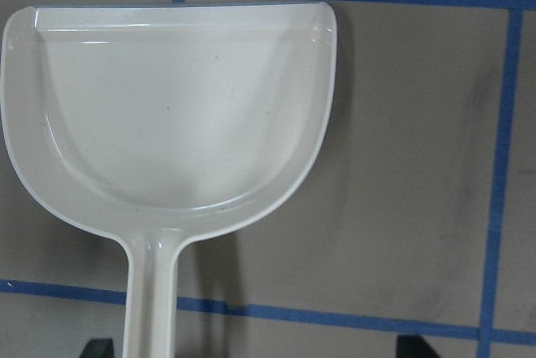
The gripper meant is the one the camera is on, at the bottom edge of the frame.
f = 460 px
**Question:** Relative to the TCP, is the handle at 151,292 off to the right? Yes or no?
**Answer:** no

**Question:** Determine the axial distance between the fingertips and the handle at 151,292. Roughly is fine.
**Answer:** approximately 12 centimetres

